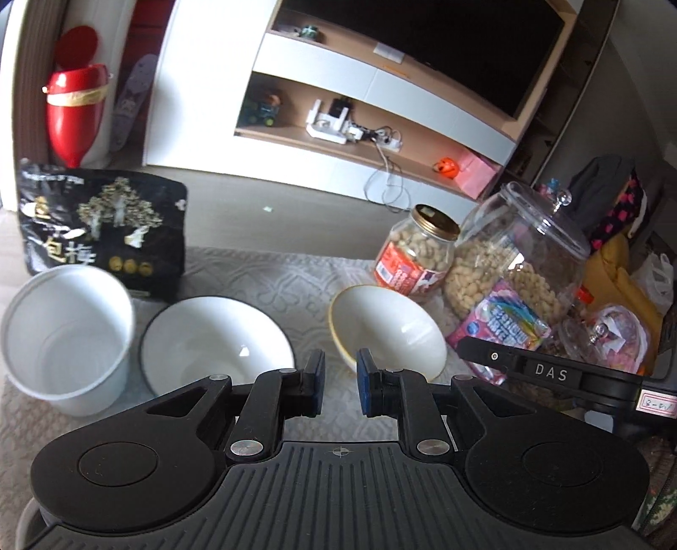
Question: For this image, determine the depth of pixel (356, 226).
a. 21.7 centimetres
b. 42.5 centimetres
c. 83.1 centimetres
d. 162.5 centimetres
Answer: d.

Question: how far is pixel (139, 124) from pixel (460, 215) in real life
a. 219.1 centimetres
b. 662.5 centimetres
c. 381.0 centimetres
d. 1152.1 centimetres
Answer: a.

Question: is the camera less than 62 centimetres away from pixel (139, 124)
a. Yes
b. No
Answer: b.

